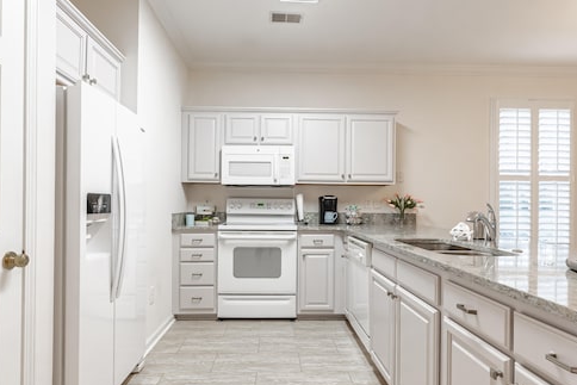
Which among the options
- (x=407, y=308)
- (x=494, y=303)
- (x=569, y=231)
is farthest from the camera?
(x=569, y=231)

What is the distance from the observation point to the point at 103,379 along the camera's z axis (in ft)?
6.98

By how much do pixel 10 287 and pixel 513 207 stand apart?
198 inches

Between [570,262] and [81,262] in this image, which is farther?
[81,262]

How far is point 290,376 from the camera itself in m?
2.80

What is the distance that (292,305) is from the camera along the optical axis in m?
4.16

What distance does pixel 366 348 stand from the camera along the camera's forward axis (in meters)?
3.10

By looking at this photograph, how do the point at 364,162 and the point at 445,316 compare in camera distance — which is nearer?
the point at 445,316

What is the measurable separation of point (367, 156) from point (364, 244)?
1598 mm

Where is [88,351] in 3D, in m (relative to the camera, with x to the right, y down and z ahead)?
(-0.93, 0.74, 1.98)

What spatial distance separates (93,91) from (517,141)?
15.3ft

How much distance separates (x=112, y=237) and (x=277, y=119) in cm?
268

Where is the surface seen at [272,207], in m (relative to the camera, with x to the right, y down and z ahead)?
(-0.18, 0.17, 4.73)

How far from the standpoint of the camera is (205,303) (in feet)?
13.6

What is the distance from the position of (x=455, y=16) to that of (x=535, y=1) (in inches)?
22.7

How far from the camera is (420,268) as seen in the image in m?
1.99

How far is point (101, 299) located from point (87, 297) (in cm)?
16

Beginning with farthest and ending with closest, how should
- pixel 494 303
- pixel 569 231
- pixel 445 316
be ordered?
pixel 569 231 > pixel 445 316 > pixel 494 303

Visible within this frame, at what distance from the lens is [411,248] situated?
2.20 metres

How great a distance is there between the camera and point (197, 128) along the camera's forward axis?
4.53 metres

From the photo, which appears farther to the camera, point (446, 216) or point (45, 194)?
point (446, 216)

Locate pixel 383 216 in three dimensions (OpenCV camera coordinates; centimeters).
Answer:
(107, 27, 491)

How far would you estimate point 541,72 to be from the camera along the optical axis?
16.5 ft
